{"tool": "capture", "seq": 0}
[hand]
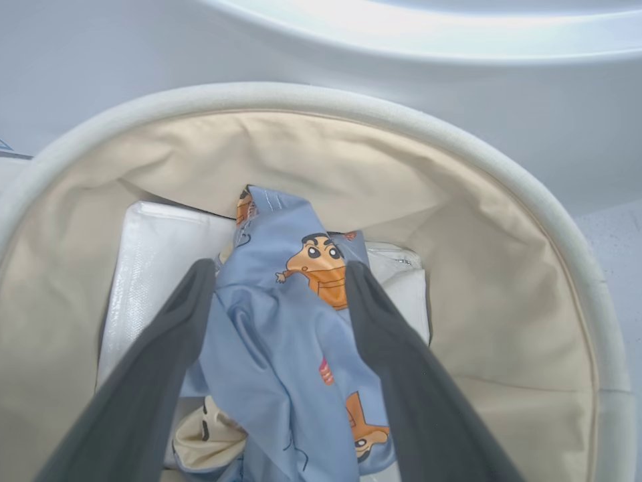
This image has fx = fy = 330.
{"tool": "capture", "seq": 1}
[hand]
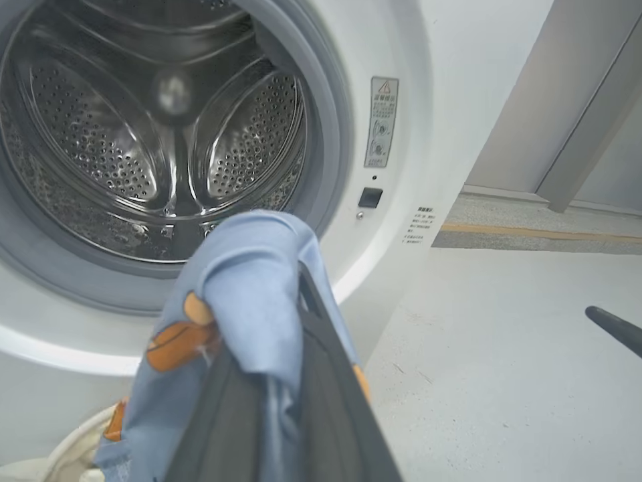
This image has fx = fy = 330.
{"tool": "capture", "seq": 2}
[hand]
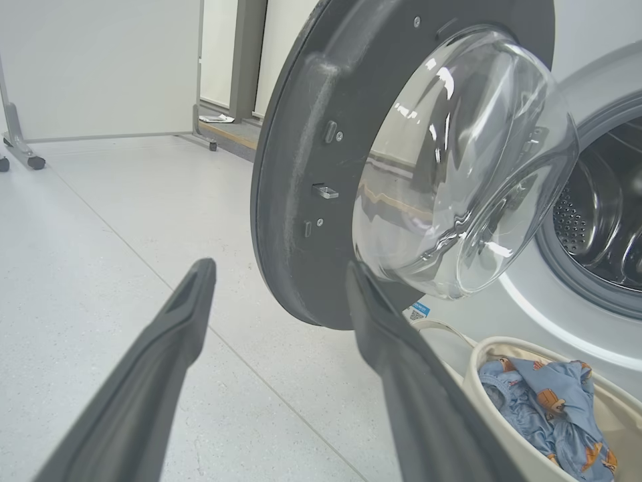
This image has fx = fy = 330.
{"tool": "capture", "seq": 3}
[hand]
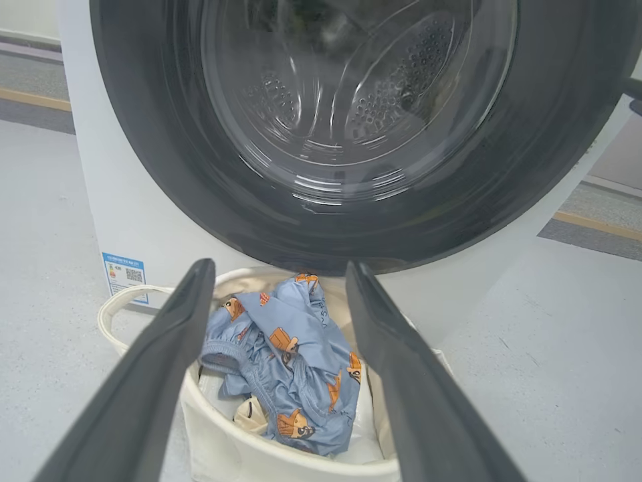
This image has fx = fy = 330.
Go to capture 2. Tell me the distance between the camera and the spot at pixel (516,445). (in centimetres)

43.2

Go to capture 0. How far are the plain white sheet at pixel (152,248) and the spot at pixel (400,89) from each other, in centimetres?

20.2

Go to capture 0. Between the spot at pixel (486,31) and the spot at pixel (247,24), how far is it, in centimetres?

11.2

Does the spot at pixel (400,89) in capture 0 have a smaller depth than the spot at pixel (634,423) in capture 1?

yep

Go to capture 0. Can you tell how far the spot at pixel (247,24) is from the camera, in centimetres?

15.1

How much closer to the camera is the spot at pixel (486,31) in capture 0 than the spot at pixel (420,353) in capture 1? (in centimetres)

71.3

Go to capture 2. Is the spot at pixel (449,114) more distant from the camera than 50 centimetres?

nope

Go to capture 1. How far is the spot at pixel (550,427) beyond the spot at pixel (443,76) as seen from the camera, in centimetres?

49.9

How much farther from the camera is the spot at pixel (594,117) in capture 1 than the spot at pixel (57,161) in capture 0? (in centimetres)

148.1

